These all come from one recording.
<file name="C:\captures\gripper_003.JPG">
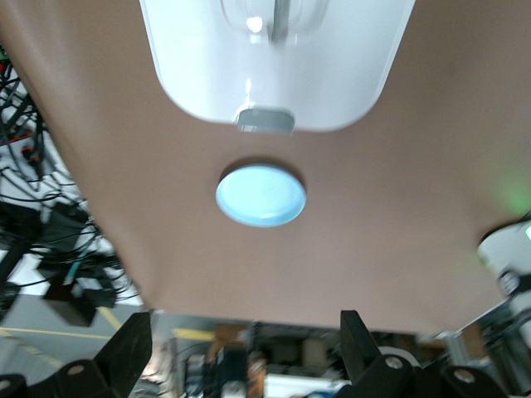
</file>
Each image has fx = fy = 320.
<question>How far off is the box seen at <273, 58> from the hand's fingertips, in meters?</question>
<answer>0.250</answer>
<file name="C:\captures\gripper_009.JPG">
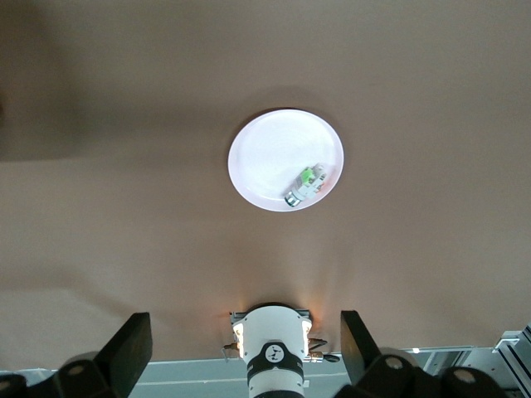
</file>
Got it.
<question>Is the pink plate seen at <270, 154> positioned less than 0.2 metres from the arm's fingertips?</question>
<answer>no</answer>
